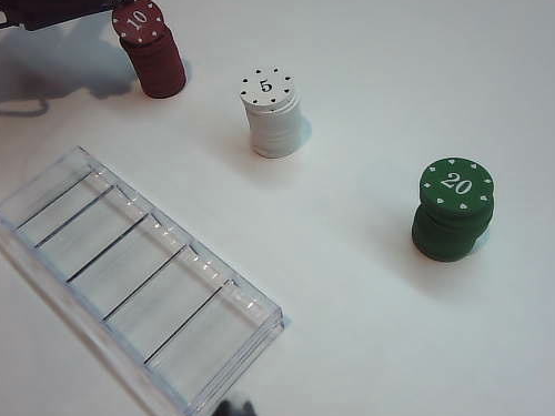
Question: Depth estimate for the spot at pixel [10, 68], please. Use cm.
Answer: Looks like 48.6 cm.

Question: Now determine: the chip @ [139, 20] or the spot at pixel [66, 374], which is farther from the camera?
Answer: It would be the chip @ [139, 20].

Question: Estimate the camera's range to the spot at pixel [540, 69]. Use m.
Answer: Approximately 0.396 m.

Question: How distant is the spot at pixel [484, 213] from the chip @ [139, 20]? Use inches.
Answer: Estimated: 11.4 in.

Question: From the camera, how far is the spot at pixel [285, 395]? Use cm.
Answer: About 28.0 cm.

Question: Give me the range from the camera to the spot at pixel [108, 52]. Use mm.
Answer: Estimated at 481 mm.

